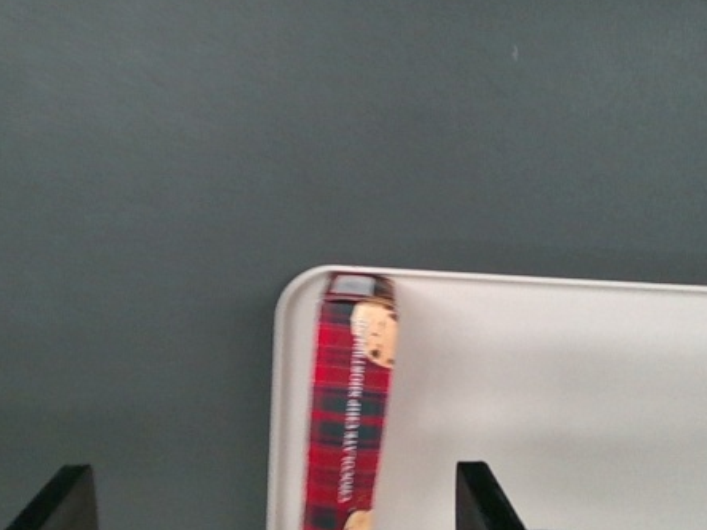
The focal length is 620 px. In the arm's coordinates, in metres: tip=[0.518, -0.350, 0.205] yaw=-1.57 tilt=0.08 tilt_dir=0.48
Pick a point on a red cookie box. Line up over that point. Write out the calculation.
Red cookie box: at (347, 454)
Going straight down, the gripper lands at: (307, 319)
Error right in the picture ≈ 0.024 m
Error up in the picture ≈ -0.060 m
Picture right, in the arm's axes = (cos(yaw), sin(yaw)) = (cos(-1.57), sin(-1.57)) = (0.001, -1.000)
Picture up, in the arm's axes = (-sin(yaw), cos(yaw)) = (1.000, 0.001)
Move = error right × picture right + error up × picture up = 0.024 × (0.001, -1.000) + (-0.060) × (1.000, 0.001) = (-0.060, -0.024) m
Goal = tip + move = (0.518, -0.350) + (-0.060, -0.024) = (0.458, -0.374) m
Distance to move = √((-0.060)² + (-0.024)²) = 0.065 m
Lined up before moving (within 0.02 m)? 0.065 ≥ 0.02, so no
